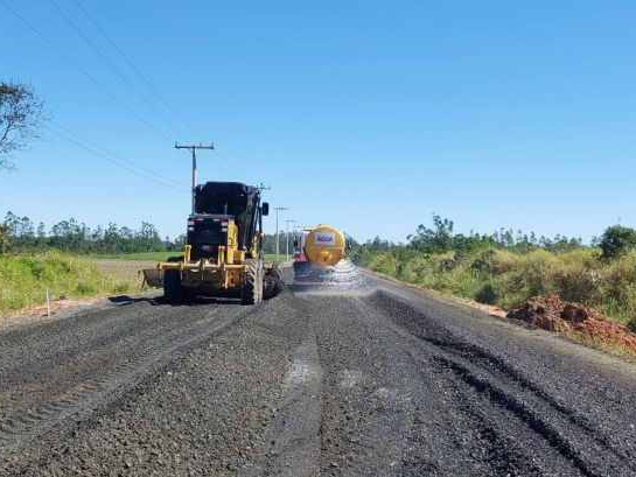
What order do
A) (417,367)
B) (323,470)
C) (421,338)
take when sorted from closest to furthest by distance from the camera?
1. (323,470)
2. (417,367)
3. (421,338)

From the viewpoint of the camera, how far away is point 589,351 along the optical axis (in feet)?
39.4

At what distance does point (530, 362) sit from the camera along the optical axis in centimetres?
982

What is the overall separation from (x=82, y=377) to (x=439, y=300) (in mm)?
18938

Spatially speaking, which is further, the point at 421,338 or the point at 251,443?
the point at 421,338

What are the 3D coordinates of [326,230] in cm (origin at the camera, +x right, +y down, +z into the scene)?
(35, -35, 2672)

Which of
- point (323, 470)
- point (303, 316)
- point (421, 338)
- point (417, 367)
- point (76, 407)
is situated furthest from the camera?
point (303, 316)

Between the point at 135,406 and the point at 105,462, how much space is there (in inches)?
54.7

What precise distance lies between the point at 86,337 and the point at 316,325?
5231mm

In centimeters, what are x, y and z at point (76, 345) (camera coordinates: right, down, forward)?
(-409, 182, 1051)

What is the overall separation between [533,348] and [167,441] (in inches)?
328

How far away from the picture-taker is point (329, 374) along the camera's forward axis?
9.02 m

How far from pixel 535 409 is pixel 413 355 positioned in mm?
4021

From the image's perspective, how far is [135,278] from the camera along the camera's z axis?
115ft

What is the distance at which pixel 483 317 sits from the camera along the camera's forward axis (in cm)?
1837

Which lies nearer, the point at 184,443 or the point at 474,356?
the point at 184,443

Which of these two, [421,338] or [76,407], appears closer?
[76,407]

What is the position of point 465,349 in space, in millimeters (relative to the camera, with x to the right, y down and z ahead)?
(2617, 1973, 11078)

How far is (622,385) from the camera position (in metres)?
8.57

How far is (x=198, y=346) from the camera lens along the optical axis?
9862mm

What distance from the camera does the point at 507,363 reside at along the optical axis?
941 cm

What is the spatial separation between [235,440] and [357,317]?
417 inches

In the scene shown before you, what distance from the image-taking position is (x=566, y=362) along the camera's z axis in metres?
10.3
